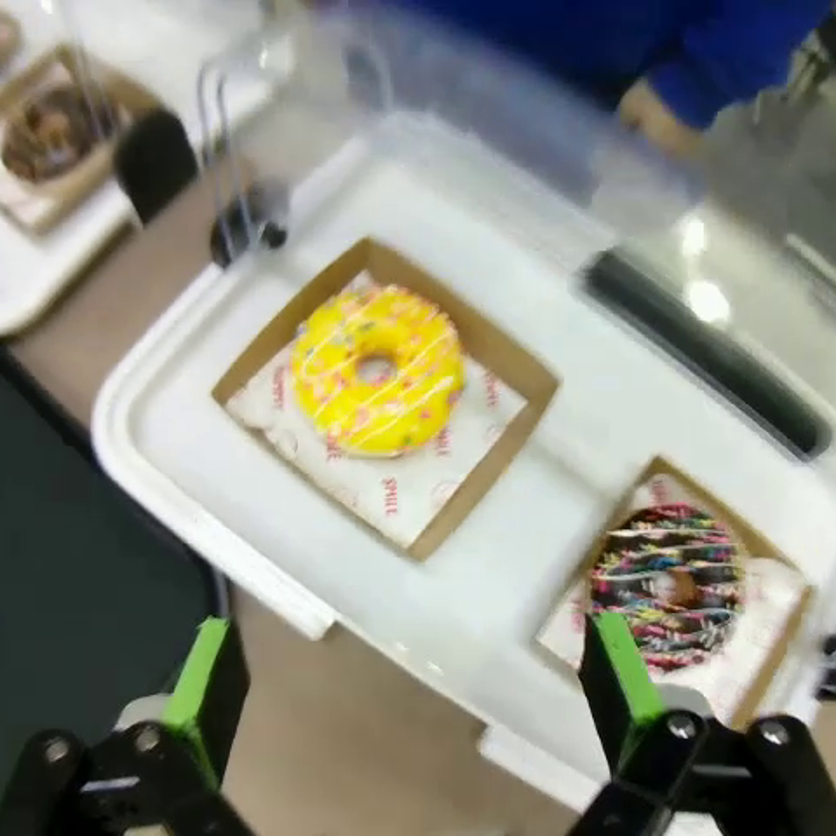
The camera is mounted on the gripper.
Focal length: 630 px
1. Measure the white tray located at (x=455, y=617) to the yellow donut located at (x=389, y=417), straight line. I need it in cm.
Approx. 11.4 cm
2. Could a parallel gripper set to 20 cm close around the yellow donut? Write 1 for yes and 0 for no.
1
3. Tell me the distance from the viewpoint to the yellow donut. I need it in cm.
Approx. 31.9 cm
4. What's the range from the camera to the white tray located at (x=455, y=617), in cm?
Approx. 33.2 cm
